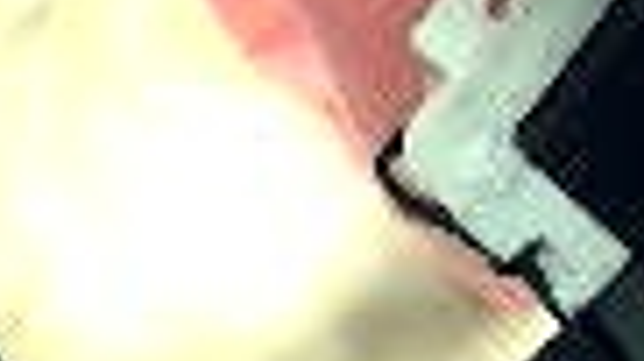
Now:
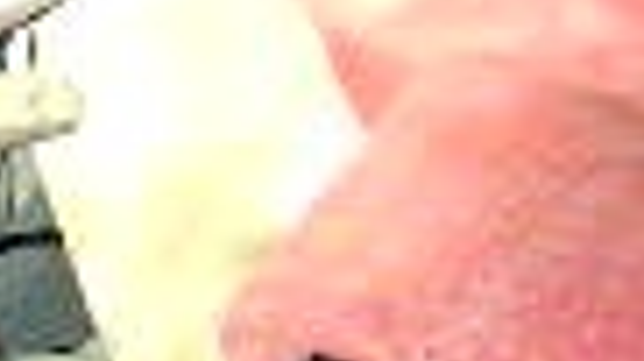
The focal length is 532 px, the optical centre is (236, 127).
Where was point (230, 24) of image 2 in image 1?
out of view
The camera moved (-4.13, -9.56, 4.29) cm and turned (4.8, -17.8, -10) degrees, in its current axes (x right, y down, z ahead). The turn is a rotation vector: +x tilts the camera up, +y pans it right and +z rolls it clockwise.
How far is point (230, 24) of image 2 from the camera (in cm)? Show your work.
Match in image 1: out of view, so can't triangulate
Depth ~ 40.3 cm
